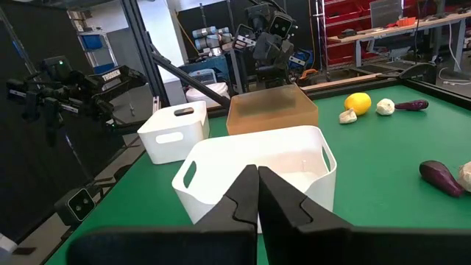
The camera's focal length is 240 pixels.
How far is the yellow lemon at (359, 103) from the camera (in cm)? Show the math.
Physical size ≈ 5.1 cm
Edges: (347, 97), (368, 107)
Apparent size = √((368 - 347)² + (107 - 97)²) = 23 px
Depth = focal length · physical size / apparent size = 240 · 5.1 / 23 = 53.2 cm
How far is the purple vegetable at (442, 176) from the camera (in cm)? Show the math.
Physical size ≈ 2.7 cm
Edges: (436, 187), (447, 169)
Apparent size = √((447 - 436)² + (187 - 169)²) = 21 px
Depth = focal length · physical size / apparent size = 240 · 2.7 / 21 = 30.9 cm
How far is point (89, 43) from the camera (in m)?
3.123
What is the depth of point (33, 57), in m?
2.017
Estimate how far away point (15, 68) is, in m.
1.834
